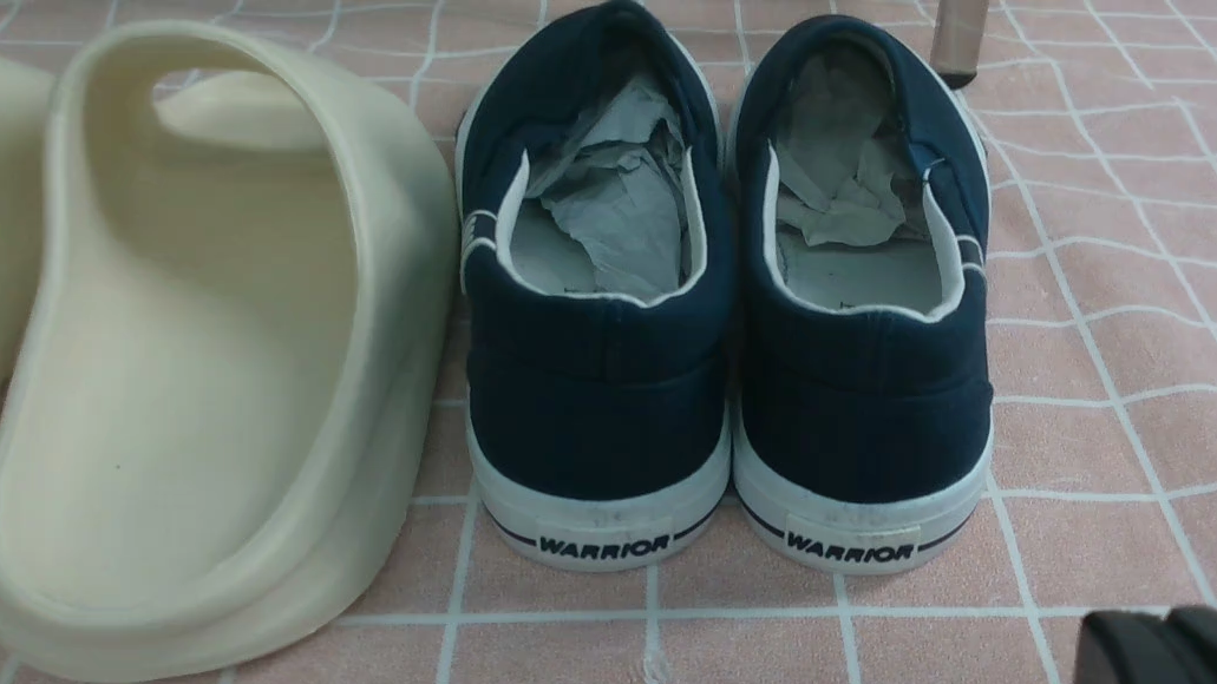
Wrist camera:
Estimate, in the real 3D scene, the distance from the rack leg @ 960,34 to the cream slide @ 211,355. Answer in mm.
357 mm
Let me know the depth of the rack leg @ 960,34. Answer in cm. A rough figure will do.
49 cm
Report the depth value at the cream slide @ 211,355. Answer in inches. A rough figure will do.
12 in
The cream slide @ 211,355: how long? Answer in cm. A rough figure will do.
17 cm
